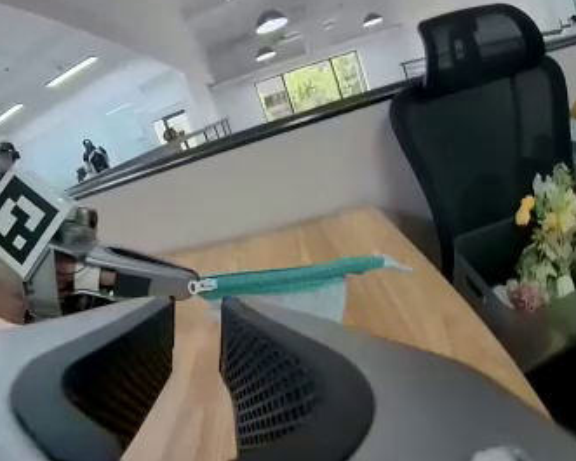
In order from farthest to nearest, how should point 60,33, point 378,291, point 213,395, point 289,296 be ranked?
point 60,33, point 378,291, point 213,395, point 289,296

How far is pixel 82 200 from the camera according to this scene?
65.9 centimetres

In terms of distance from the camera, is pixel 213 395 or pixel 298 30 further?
pixel 298 30

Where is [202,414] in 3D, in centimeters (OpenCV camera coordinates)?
(-9.2, 24.4, 30.7)

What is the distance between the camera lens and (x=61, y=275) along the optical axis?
6.17 inches

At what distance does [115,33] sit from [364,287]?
8.913 feet

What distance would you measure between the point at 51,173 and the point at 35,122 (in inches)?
52.83

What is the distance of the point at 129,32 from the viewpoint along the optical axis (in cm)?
173.6

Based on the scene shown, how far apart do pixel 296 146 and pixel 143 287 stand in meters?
0.559

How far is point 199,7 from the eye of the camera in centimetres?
384.2

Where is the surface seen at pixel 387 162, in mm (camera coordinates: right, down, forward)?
(273, -172, 714)

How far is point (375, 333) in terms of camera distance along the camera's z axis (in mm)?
382

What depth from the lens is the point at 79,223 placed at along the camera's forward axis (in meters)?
0.191

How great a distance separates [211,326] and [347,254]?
0.296 metres

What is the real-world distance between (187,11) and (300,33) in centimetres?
291.1

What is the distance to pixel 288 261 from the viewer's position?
0.588 meters

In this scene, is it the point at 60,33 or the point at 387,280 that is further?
the point at 60,33

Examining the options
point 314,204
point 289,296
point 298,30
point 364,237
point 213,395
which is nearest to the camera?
point 289,296

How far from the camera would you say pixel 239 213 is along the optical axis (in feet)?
2.389

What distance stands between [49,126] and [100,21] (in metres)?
4.816

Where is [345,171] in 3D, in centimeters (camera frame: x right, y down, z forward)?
(15.6, -15.2, 71.0)

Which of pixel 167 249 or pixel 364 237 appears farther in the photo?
pixel 167 249

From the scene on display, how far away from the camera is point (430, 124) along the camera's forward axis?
0.582 metres
